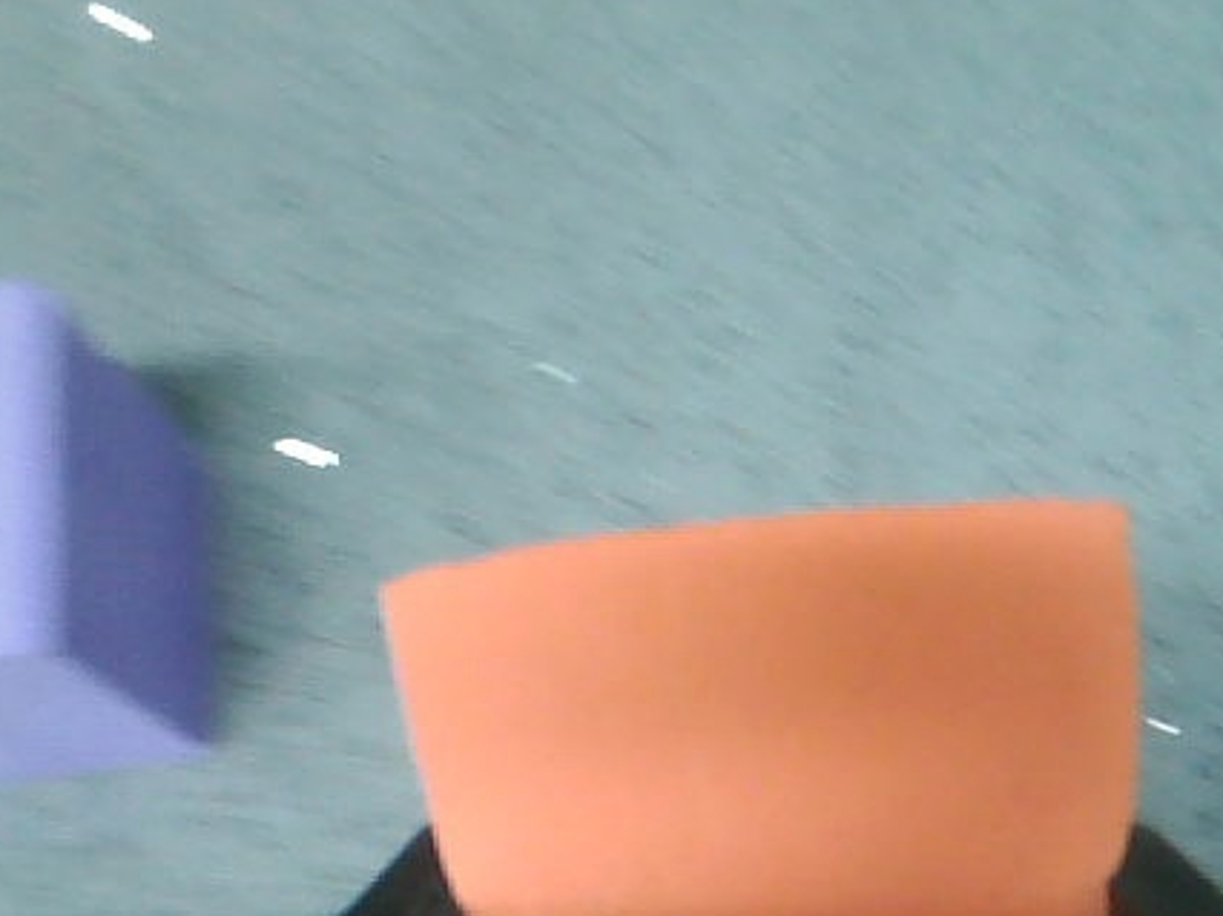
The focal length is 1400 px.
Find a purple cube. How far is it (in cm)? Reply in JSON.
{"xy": [33, 492], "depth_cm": 20.5}
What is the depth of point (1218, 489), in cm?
27.0
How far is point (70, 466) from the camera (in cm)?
21.7
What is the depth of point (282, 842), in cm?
24.7
